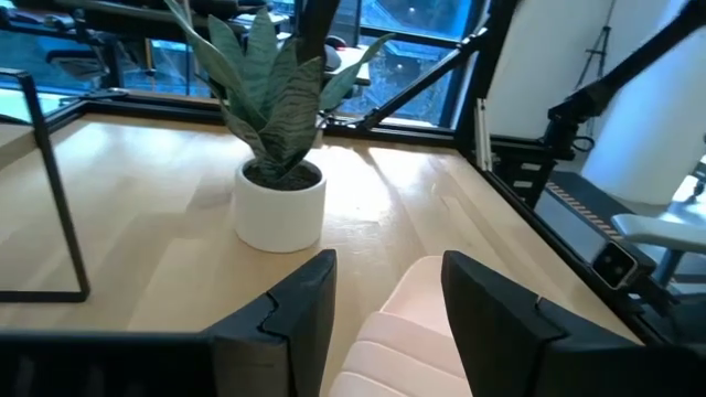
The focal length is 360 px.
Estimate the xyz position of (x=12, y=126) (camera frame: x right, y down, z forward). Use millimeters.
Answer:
(-210, -46, 216)

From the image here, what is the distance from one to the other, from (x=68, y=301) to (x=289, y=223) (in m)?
0.194

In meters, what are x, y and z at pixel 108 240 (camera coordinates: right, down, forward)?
(-0.250, 0.039, 0.357)

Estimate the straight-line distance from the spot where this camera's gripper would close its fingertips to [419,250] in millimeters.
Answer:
333

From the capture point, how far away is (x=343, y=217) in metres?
0.468

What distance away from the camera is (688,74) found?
2584 millimetres

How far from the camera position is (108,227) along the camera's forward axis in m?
0.374

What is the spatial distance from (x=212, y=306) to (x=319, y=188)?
0.152 meters

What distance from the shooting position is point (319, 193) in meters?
0.380

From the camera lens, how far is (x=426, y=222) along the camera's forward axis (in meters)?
0.494

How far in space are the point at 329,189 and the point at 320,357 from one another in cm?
45.4

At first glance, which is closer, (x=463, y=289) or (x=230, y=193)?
(x=463, y=289)

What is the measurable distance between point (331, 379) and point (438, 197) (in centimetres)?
36.3

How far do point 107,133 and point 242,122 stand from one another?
388 mm

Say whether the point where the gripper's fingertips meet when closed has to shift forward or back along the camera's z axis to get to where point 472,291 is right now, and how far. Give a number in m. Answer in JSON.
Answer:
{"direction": "back", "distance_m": 0.030}

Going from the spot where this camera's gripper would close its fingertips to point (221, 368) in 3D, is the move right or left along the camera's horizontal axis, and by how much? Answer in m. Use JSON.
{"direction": "left", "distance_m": 0.024}

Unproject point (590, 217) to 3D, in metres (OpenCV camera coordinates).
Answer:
(1.714, 0.113, 2.588)

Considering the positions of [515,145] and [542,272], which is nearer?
[542,272]

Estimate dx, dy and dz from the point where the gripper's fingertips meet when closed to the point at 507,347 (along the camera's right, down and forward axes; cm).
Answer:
(1.8, 0.8, -4.4)

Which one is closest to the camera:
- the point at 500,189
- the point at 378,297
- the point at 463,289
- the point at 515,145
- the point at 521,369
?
the point at 521,369

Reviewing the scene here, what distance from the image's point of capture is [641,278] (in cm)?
38.1

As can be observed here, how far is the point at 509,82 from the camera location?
302.0 cm

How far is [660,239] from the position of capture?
0.743 metres

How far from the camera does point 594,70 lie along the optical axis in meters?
3.236

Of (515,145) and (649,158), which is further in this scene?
(649,158)

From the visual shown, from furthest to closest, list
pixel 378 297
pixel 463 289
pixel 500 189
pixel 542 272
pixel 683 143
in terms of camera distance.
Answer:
pixel 683 143 → pixel 500 189 → pixel 542 272 → pixel 378 297 → pixel 463 289

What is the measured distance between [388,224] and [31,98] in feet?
1.195
